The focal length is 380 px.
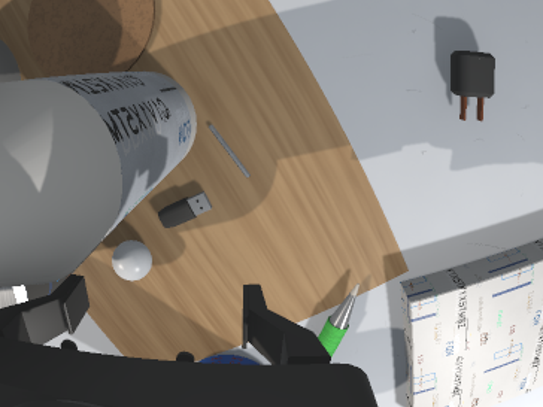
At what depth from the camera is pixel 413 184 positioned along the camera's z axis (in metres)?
0.242

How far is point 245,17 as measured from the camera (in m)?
0.208

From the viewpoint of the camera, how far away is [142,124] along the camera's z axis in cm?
14.0

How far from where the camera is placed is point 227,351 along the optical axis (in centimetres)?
29.2

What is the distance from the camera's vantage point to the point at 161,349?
0.294 m

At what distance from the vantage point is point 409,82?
220 mm

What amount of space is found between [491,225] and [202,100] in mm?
222

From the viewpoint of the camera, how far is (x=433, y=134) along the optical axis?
230 millimetres

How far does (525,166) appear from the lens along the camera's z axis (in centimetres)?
23.5

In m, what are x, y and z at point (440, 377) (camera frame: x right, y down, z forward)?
(0.139, 0.139, 0.266)

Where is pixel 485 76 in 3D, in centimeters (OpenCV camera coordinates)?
(12.9, -7.5, 19.6)

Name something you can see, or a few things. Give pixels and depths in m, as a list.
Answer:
- plug (184, 210): 0.239 m
- bottle (6, 193): 0.074 m
- coaster (91, 15): 0.202 m
- ball (132, 260): 0.236 m
- charger (472, 78): 0.197 m
- box (482, 330): 0.250 m
